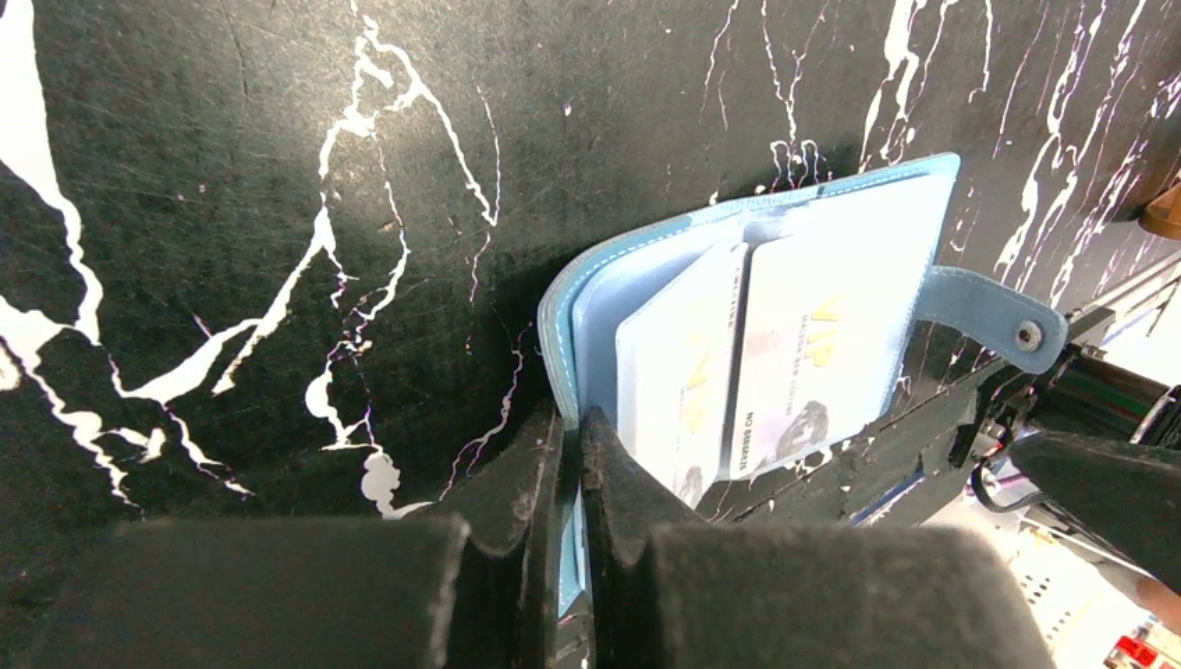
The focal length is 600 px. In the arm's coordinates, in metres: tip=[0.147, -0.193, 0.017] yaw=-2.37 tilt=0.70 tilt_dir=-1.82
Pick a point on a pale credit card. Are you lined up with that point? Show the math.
Pale credit card: pixel (674, 337)
Going straight down, the gripper lands at: (557, 401)
Gap right in the picture ≈ 0.027 m
Gap up in the picture ≈ 0.015 m
Picture right, in the arm's axes = (cos(yaw), sin(yaw)) = (cos(-2.37), sin(-2.37)) = (-0.717, -0.697)
Picture up, in the arm's axes = (-sin(yaw), cos(yaw)) = (0.697, -0.717)
Move = gap right × picture right + gap up × picture up = 0.027 × (-0.717, -0.697) + 0.015 × (0.697, -0.717) = (-0.009, -0.030) m
Goal = tip + move = (0.147, -0.193) + (-0.009, -0.030) = (0.138, -0.223) m
Length of the move = √((-0.009)² + (-0.030)²) = 0.031 m
Lined up (within 0.02 m)? 0.031 ≥ 0.02, so no
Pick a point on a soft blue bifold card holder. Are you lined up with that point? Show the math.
Soft blue bifold card holder: pixel (883, 205)
Going straight down, the gripper lands at: (557, 401)
Gap right in the picture ≈ 0.107 m
Gap up in the picture ≈ 0.035 m
Picture right, in the arm's axes = (cos(yaw), sin(yaw)) = (cos(-2.37), sin(-2.37)) = (-0.717, -0.697)
Picture up, in the arm's axes = (-sin(yaw), cos(yaw)) = (0.697, -0.717)
Move = gap right × picture right + gap up × picture up = 0.107 × (-0.717, -0.697) + 0.035 × (0.697, -0.717) = (-0.052, -0.100) m
Goal = tip + move = (0.147, -0.193) + (-0.052, -0.100) = (0.095, -0.293) m
Length of the move = √((-0.052)² + (-0.100)²) = 0.113 m
Lined up (within 0.02 m)? 0.113 ≥ 0.02, so no
